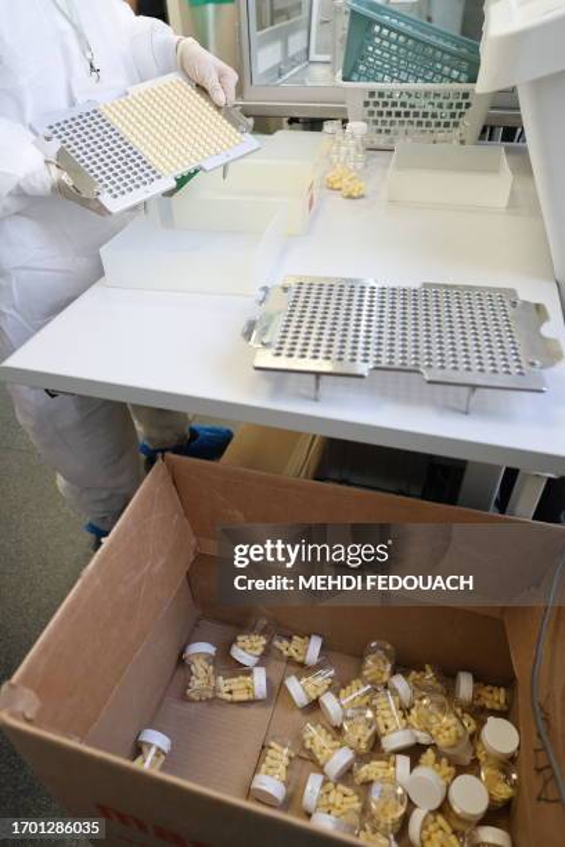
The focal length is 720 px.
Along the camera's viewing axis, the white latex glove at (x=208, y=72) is 1195 millimeters out.
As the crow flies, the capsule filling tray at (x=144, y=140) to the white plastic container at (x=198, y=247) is 167 millimeters.
